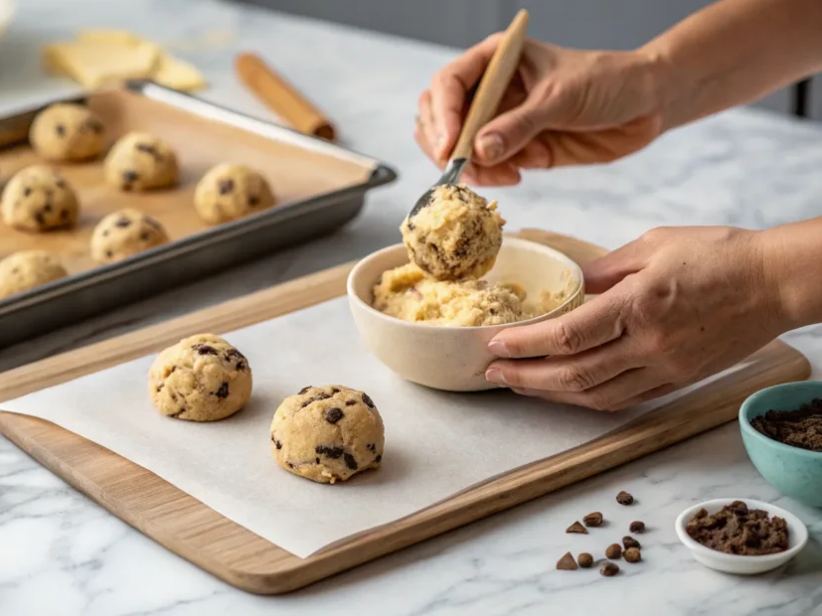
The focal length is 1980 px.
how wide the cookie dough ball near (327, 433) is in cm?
roughly 6.2 cm
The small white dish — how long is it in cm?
roughly 6.7 cm
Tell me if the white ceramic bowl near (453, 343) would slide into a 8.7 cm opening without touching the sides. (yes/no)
no
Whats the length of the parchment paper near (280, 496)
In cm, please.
roughly 38.7 cm
